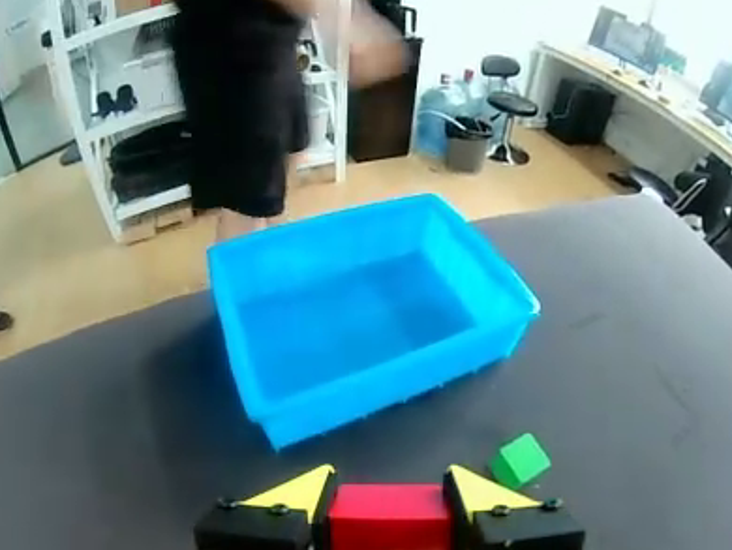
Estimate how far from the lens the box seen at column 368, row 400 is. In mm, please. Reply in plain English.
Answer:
268 millimetres from the camera.
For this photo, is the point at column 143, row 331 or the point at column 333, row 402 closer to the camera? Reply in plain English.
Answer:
Going with the point at column 333, row 402.
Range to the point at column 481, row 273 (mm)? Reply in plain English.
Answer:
339 millimetres from the camera.
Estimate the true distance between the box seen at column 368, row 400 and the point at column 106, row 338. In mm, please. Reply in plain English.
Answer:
Straight line: 277 millimetres.
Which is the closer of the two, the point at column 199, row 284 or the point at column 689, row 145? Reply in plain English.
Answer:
I'd say the point at column 199, row 284.
